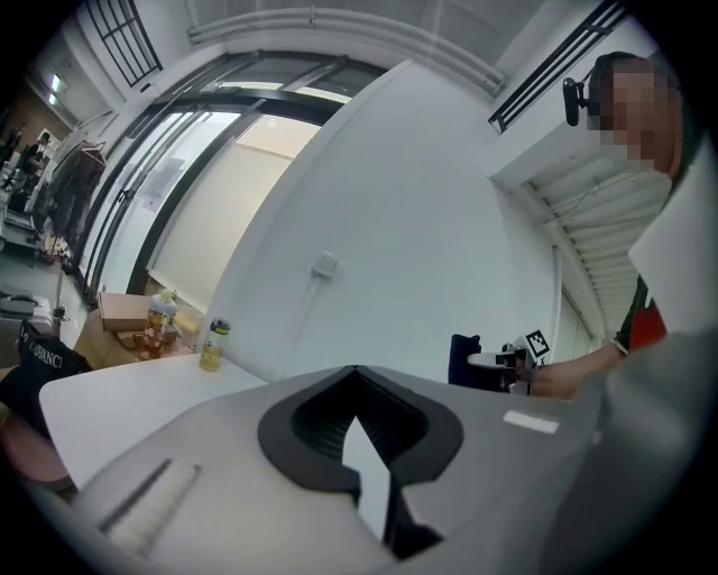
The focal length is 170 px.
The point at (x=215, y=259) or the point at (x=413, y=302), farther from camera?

point at (x=215, y=259)

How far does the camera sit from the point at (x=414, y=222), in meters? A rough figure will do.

0.78

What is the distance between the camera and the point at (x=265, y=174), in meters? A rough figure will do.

1.04

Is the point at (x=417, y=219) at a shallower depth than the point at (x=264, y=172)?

Yes.

